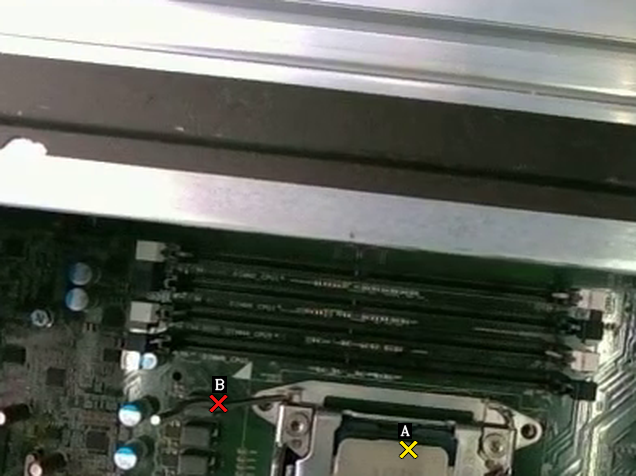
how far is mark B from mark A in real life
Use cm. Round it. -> 7 cm
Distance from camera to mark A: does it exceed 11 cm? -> Yes
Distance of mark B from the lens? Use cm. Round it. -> 23 cm
